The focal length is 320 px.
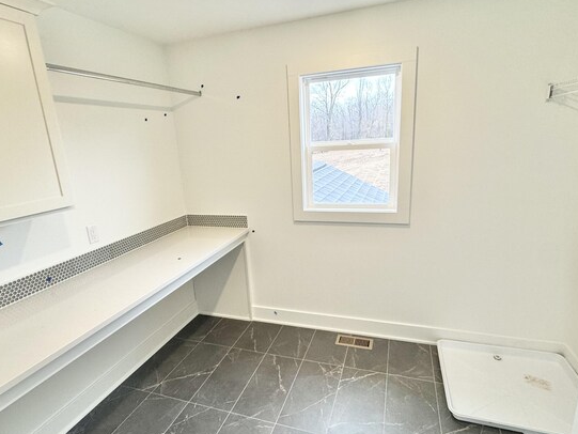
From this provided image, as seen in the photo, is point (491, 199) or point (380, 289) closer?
point (491, 199)

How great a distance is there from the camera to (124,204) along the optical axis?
86.4 inches

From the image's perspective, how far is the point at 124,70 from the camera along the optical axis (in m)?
2.17

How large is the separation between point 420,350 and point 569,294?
0.98 meters

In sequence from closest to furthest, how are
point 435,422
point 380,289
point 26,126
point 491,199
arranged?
1. point 26,126
2. point 435,422
3. point 491,199
4. point 380,289

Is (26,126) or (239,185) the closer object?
(26,126)

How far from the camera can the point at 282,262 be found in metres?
2.63

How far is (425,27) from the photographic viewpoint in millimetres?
1970

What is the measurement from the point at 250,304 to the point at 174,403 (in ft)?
3.31

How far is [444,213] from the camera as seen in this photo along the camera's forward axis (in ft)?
7.07

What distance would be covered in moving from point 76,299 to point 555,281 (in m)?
2.80

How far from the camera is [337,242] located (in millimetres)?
2442

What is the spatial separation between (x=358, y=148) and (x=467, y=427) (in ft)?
5.82

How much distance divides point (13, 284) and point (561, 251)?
3084 millimetres

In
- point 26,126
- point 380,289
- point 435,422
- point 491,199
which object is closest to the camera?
point 26,126

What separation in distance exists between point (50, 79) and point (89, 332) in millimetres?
1351

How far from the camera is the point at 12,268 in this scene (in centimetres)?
156

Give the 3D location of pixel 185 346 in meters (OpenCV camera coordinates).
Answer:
(-0.82, 1.02, 2.47)

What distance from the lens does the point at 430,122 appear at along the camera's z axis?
6.77 ft

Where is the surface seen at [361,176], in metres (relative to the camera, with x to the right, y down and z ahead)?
(0.53, -0.29, 2.37)

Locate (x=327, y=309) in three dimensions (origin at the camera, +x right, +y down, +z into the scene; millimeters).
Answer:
(313, 758, 2603)

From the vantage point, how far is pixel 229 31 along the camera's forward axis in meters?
2.31

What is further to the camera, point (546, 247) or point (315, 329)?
point (315, 329)
